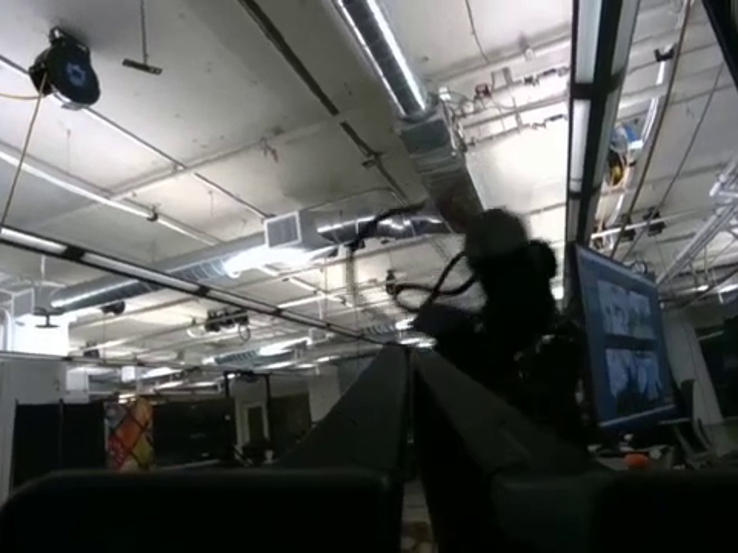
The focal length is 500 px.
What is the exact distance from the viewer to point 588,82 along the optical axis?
1977 millimetres

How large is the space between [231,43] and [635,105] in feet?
7.730

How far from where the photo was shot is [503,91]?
2.749 meters

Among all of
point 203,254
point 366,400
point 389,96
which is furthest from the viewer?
point 203,254

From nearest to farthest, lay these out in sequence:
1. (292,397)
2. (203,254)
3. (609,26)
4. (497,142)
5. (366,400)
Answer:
(366,400) < (609,26) < (497,142) < (203,254) < (292,397)

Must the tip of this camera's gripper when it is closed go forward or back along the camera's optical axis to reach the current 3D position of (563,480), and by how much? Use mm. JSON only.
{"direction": "back", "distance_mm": 67}

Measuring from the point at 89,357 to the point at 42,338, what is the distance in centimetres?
52.7

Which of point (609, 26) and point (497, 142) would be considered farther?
point (497, 142)

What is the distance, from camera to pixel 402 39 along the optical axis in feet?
7.680

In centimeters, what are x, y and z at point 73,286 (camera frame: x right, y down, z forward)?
(-253.3, 8.6, 420.3)

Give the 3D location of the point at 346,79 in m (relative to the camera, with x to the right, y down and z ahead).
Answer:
(-0.116, -1.020, 2.576)

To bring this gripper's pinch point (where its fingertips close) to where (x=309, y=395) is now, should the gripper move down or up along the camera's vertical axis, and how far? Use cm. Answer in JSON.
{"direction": "down", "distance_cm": 111.7}

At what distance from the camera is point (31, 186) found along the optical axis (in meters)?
2.984

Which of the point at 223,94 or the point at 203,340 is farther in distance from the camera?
the point at 203,340

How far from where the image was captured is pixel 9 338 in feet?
14.050

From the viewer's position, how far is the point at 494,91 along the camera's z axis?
2.739 metres

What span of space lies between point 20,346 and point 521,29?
4.640 m

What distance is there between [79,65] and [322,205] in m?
1.893

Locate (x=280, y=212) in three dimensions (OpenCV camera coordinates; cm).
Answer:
(-66.6, -47.9, 374.9)

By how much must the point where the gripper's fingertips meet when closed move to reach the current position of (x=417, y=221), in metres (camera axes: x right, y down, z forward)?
(0.342, -0.417, 3.537)

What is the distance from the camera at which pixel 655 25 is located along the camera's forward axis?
8.099 feet

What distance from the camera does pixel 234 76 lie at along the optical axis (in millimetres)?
2451

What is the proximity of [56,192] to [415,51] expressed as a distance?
2364mm

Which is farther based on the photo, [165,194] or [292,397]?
[292,397]

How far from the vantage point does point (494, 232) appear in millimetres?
419

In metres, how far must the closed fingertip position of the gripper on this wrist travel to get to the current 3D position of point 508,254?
0.332

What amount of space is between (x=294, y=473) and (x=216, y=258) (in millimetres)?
3989
